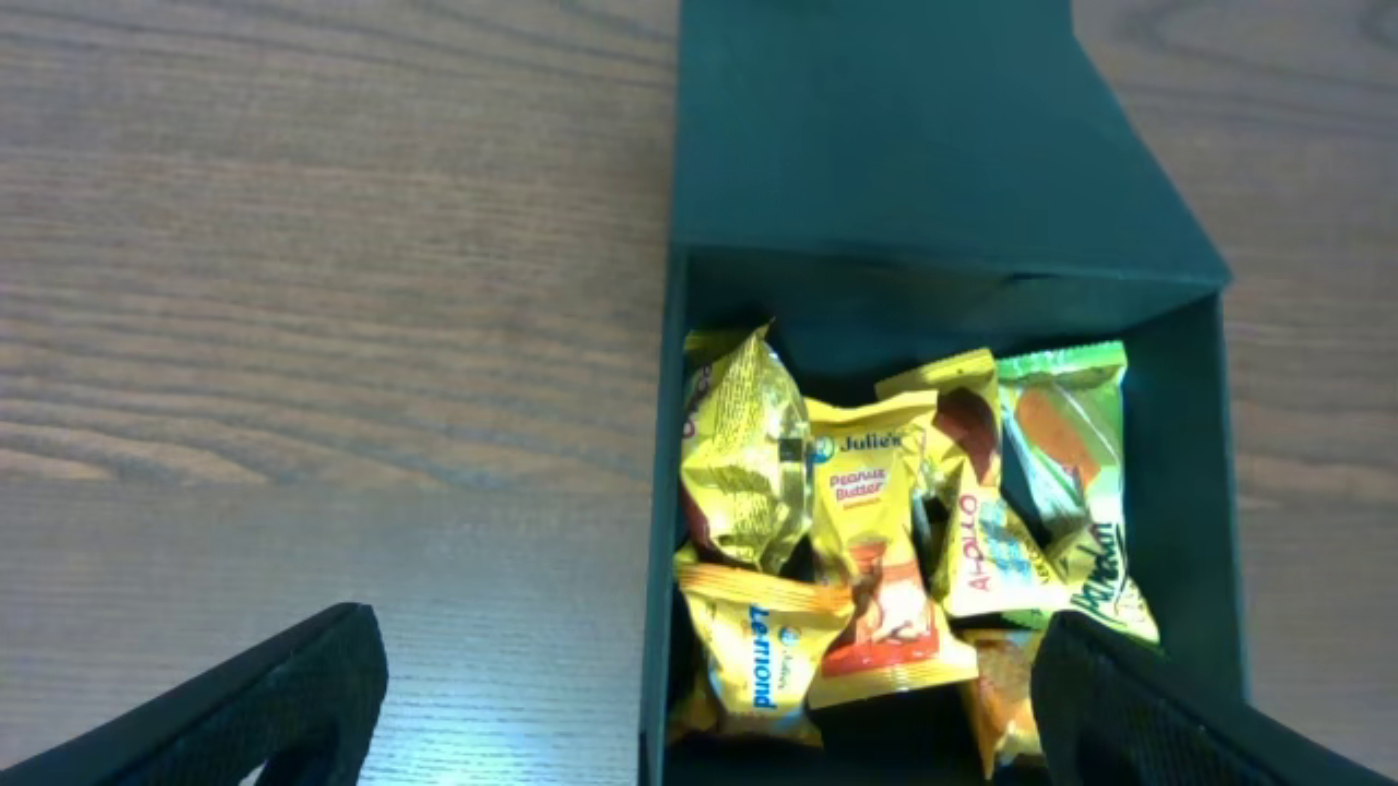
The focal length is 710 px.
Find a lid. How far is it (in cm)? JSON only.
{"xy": [905, 129], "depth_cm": 28.8}
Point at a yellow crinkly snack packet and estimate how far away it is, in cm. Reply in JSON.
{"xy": [769, 621], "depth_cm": 25.5}
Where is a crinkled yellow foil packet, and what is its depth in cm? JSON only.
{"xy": [745, 437], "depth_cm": 28.1}
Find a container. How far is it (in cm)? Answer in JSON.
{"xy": [929, 208], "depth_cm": 25.8}
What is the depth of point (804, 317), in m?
0.30
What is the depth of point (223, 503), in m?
0.29
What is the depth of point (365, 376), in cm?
30.0
